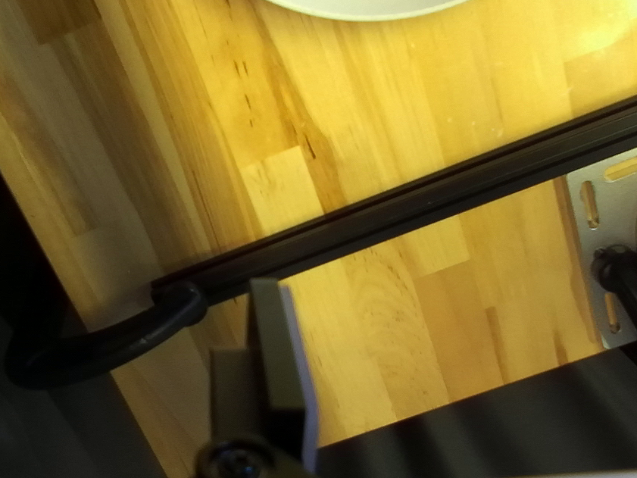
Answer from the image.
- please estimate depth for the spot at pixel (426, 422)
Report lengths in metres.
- I'd estimate 0.530 metres.
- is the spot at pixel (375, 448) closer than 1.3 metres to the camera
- Yes.
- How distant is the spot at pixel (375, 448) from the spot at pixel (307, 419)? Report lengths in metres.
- Roughly 0.436 metres.
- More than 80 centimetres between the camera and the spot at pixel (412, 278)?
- No.
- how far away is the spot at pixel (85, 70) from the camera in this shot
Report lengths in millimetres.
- Roughly 408 millimetres.
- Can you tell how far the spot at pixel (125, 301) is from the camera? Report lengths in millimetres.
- The spot at pixel (125, 301) sits about 461 millimetres away.
